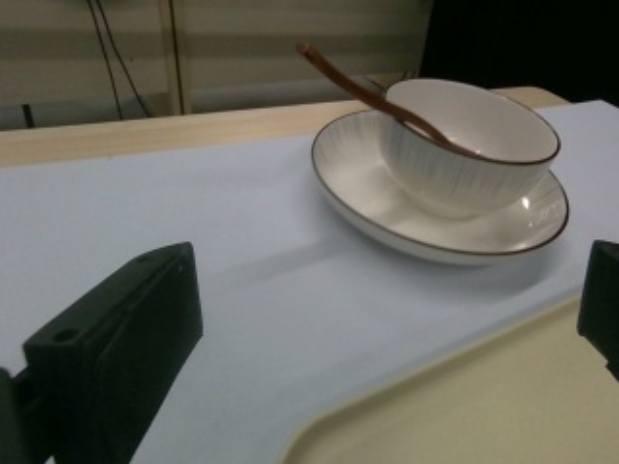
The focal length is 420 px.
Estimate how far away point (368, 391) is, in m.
0.177
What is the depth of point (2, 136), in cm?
34.8
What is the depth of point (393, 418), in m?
0.178
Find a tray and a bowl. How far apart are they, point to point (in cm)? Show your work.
Tray: pixel (521, 401), depth: about 19.5 cm
Bowl: pixel (467, 182), depth: about 23.7 cm
Difference across the image: about 10.8 cm
Depth difference = 23.7 - 19.5 = 4.2 cm
Distance = sqrt(difference across the image^2 + depth difference^2) = sqrt(10.8^2 + 4.2^2) = 11.6 cm
